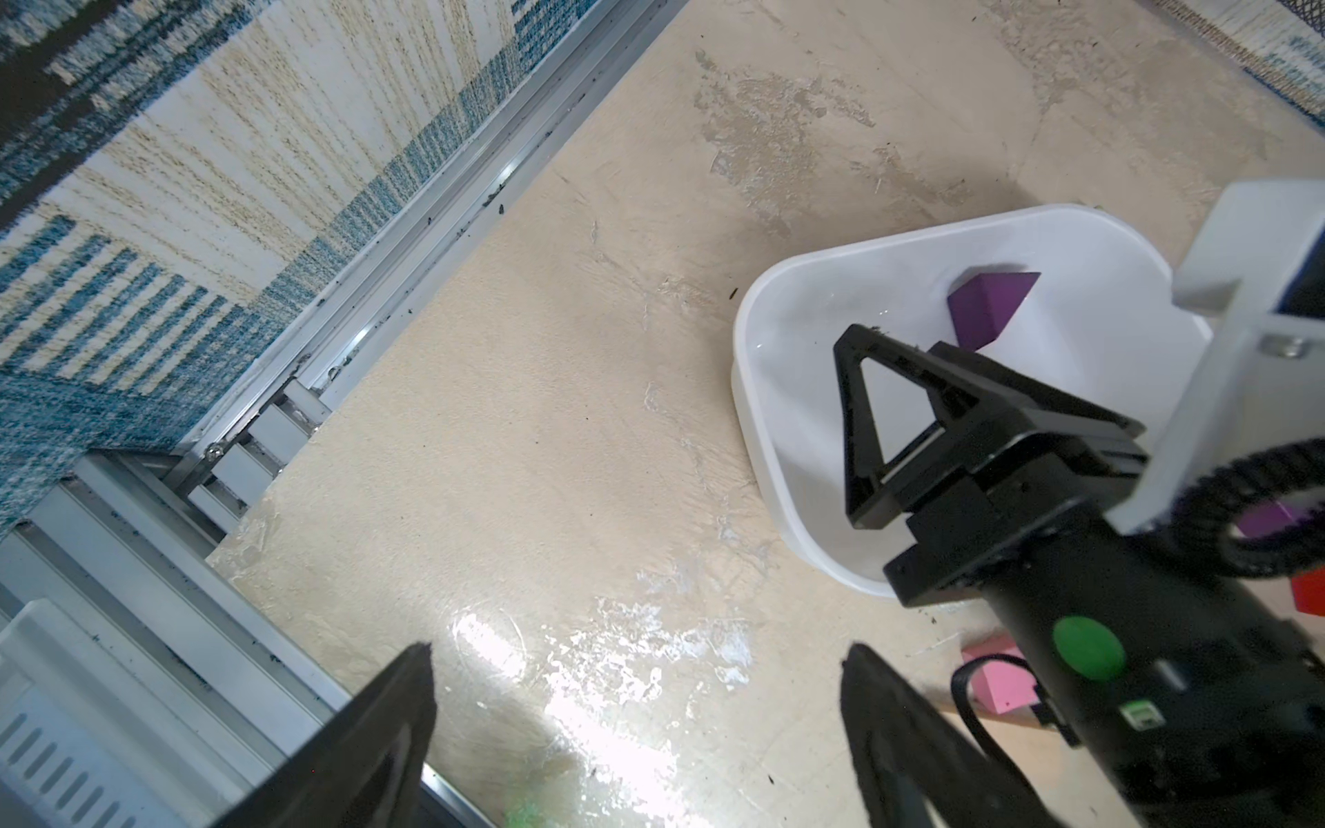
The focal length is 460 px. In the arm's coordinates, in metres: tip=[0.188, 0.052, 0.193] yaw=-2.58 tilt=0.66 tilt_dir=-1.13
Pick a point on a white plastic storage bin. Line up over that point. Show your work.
White plastic storage bin: pixel (1097, 334)
Going straight down, the gripper lands at: (612, 554)
Offset right in the image ≈ 0.297 m
Offset up in the image ≈ 0.120 m
Image right, in the arm's axes = (cos(yaw), sin(yaw)) = (cos(-2.58), sin(-2.58)) = (-0.846, -0.533)
Image up, in the arm's axes = (-sin(yaw), cos(yaw)) = (0.533, -0.846)
Move = offset right * image right + offset up * image up = 0.297 * (-0.846, -0.533) + 0.120 * (0.533, -0.846) = (-0.187, -0.260) m
Target = tip + move = (0.188, 0.052) + (-0.187, -0.260) = (0.001, -0.208) m
Distance to move = sqrt((-0.187)^2 + (-0.260)^2) = 0.320 m
Lined up before the move (within 0.02 m)? 0.320 >= 0.02, so no
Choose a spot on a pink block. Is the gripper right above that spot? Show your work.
Pink block: pixel (1000, 685)
Going straight down, the gripper lands at: (612, 554)
Offset right in the image ≈ 0.217 m
Offset up in the image ≈ -0.068 m
Image right, in the arm's axes = (cos(yaw), sin(yaw)) = (cos(-2.58), sin(-2.58)) = (-0.846, -0.533)
Image up, in the arm's axes = (-sin(yaw), cos(yaw)) = (0.533, -0.846)
Move = offset right * image right + offset up * image up = 0.217 * (-0.846, -0.533) + (-0.068) * (0.533, -0.846) = (-0.220, -0.058) m
Target = tip + move = (0.188, 0.052) + (-0.220, -0.058) = (-0.032, -0.006) m
Distance to move = sqrt((-0.220)^2 + (-0.058)^2) = 0.228 m
Lined up (within 0.02 m)? 0.228 >= 0.02, so no
